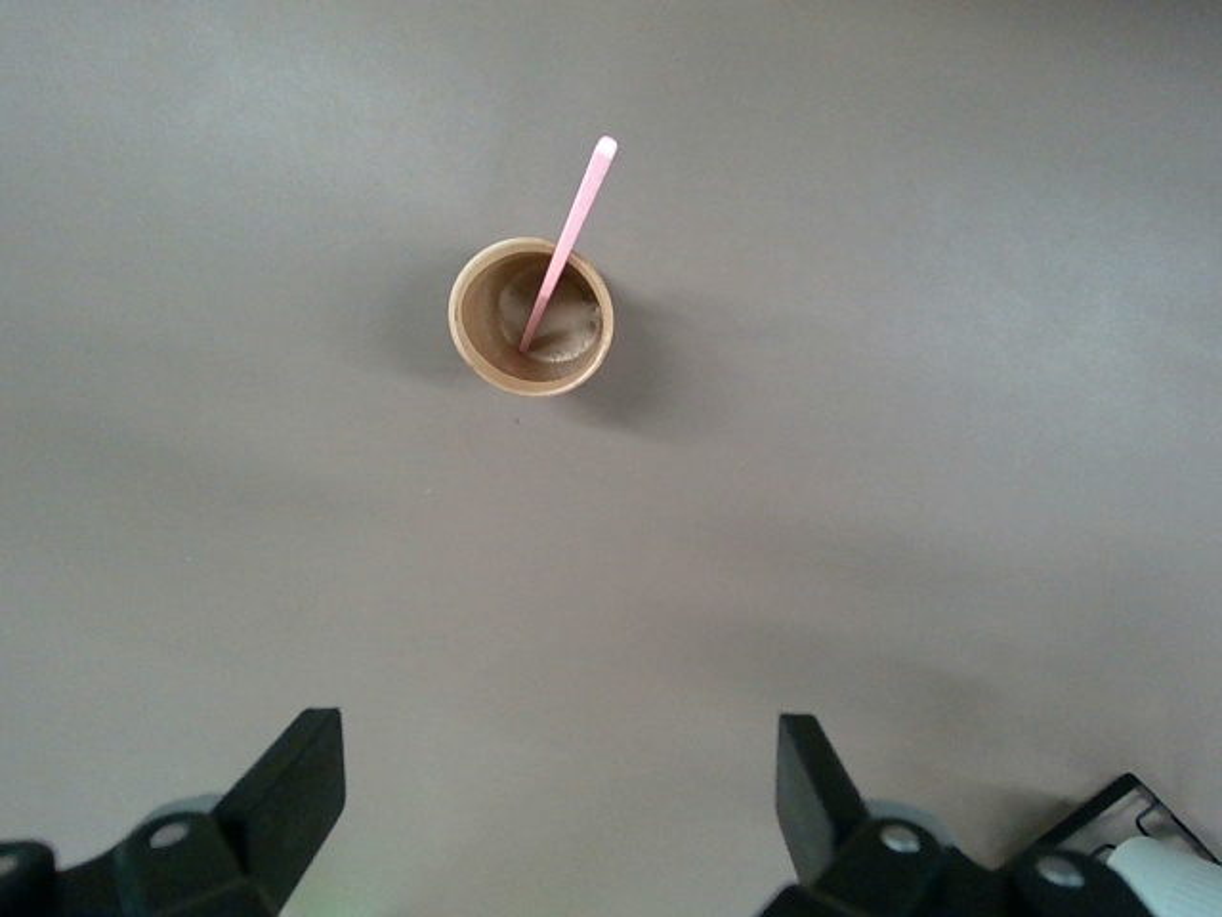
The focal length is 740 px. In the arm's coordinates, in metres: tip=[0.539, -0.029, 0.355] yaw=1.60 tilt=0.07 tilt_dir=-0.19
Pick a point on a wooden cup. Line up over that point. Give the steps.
Wooden cup: at (529, 318)
Spot straight below the gripper: (603, 450)
Error right in the image ≈ -0.041 m
Error up in the image ≈ 0.091 m
Image right, in the arm's axes = (cos(yaw), sin(yaw)) = (cos(1.60), sin(1.60)) = (-0.029, 1.000)
Image up, in the arm's axes = (-sin(yaw), cos(yaw)) = (-1.000, -0.029)
Move = error right × image right + error up × image up = -0.041 × (-0.029, 1.000) + 0.091 × (-1.000, -0.029) = (-0.090, -0.044) m
Goal = tip + move = (0.539, -0.029) + (-0.090, -0.044) = (0.449, -0.073) m
Distance to move = √((-0.090)² + (-0.044)²) = 0.100 m
Lined up already (within 0.02 m)? 0.100 ≥ 0.02, so no
